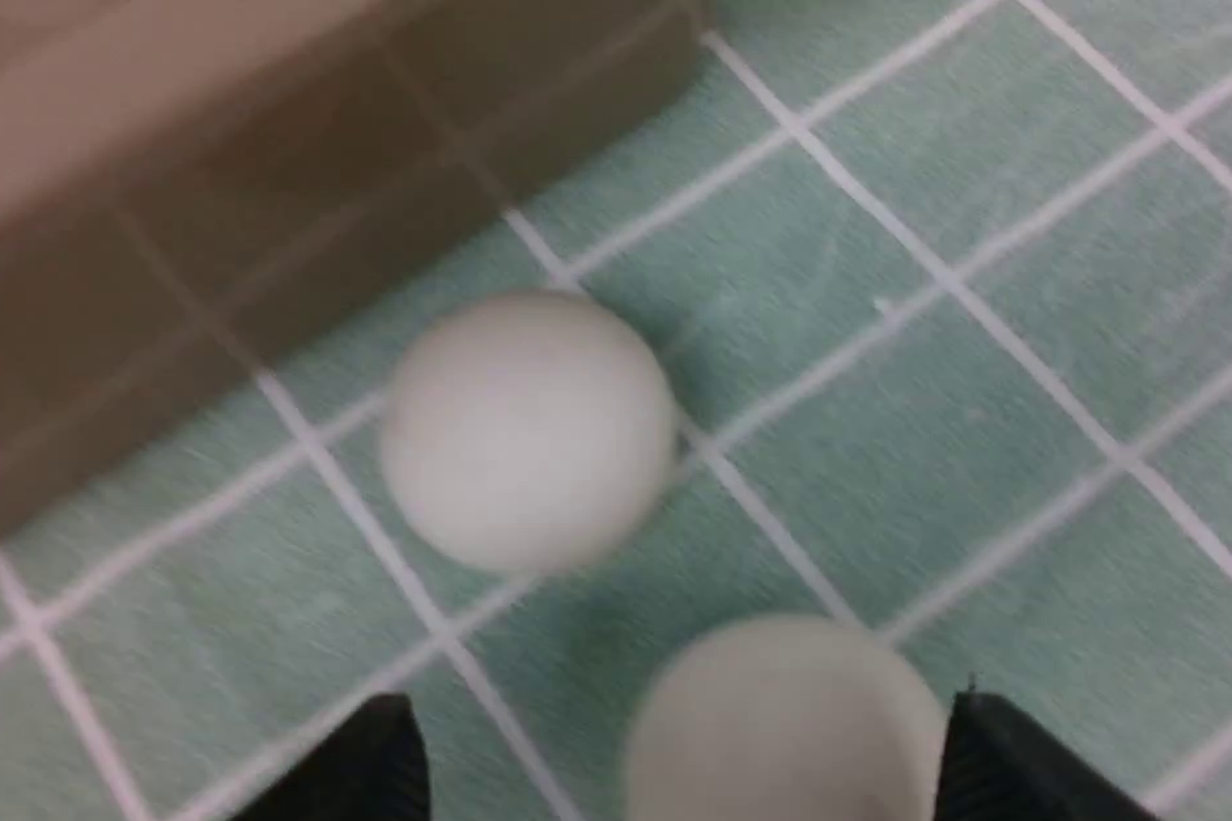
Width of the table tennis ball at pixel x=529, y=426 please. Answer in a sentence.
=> For the table tennis ball at pixel x=529, y=426, the width is 4.0 centimeters.
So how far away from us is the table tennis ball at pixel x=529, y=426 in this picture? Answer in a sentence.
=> Seen from the camera, the table tennis ball at pixel x=529, y=426 lies at a depth of 14.9 centimeters.
